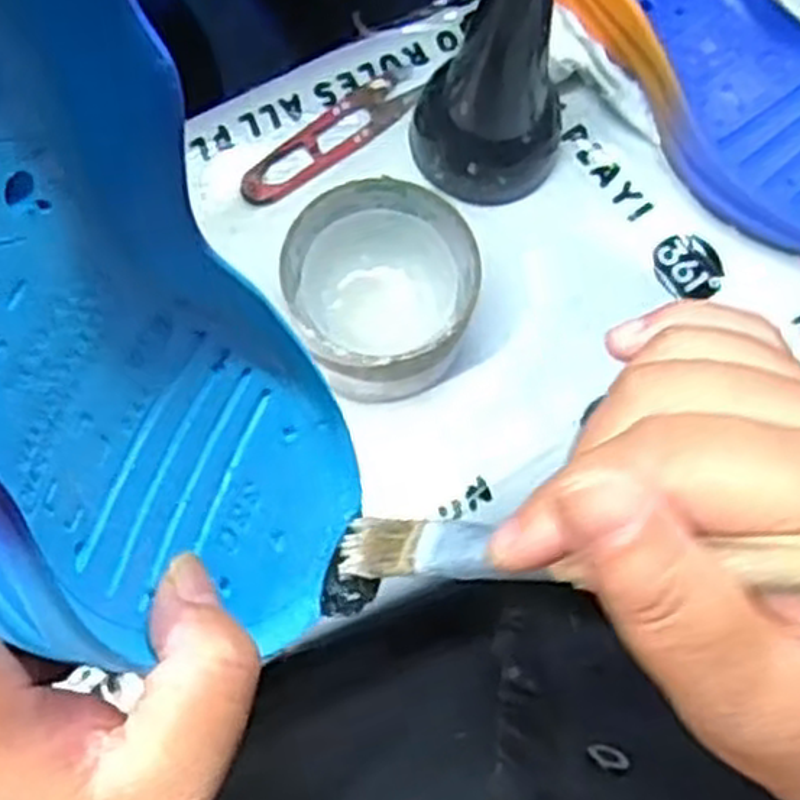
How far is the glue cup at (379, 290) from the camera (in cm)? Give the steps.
Endpoints: (379, 177), (379, 402)
Real size ≈ 9.6 cm
Size in pixels = 402 - 177 = 225 px
Focal length ≈ 1030 px
Depth = focal length * real size / size in pixels = 1030 * 9.6 / 225 = 43.9 cm
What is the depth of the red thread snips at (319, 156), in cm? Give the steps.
Endpoints: (244, 201), (420, 84)
Real size ≈ 10.0 cm
Size in pixels = sqrt((420 - 244)^2 + (201 - 84)^2) = 211 px
Depth = focal length * real size / size in pixels = 1030 * 10.0 / 211 = 48.8 cm
